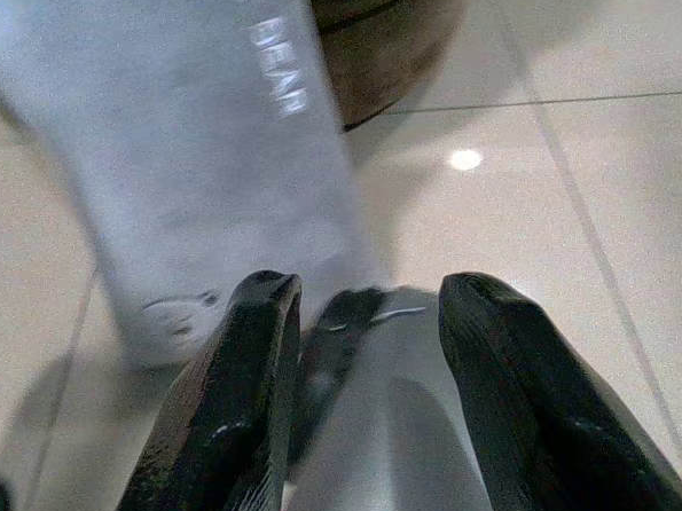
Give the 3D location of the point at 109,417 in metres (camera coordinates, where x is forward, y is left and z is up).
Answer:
(0.448, 0.225, -0.158)

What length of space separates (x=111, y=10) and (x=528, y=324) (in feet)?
0.919

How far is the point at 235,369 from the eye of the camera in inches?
2.52

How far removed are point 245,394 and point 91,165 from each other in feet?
0.986

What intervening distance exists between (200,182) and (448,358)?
25.6cm

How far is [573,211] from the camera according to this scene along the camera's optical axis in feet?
1.772

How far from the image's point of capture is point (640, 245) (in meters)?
0.511

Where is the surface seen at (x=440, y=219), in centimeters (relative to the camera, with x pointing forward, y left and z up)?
(54.5, -11.6, 4.2)

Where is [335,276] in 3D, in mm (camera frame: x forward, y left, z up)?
(390, 5, -18)

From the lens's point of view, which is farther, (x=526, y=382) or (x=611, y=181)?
(x=611, y=181)

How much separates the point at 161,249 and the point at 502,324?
0.315 metres

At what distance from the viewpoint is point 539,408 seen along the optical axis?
0.200 ft

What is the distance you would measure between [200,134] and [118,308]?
17.7 centimetres

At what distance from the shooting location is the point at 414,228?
21.29 inches

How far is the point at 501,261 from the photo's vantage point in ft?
1.679

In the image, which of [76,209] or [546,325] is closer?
[546,325]

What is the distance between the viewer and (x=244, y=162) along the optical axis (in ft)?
1.032

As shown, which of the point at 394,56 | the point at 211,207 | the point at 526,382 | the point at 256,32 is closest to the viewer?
the point at 526,382

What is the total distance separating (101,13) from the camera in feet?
0.826

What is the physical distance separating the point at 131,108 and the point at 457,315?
0.266 m

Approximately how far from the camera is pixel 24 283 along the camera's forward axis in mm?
534

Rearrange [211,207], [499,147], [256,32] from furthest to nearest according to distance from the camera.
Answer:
[499,147]
[211,207]
[256,32]

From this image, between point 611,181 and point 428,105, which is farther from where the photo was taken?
point 428,105
